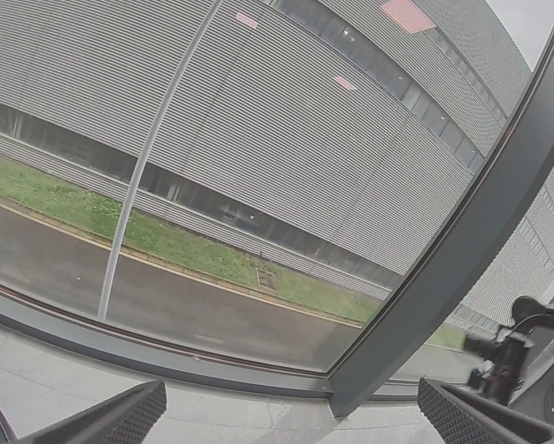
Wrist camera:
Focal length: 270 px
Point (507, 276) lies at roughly 90 cm from the camera.
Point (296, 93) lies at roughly 52 cm from the camera.
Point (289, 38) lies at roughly 48 cm from the camera.
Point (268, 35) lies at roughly 47 cm from the camera.
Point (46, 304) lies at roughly 59 cm from the camera.
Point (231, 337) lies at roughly 76 cm from the camera.
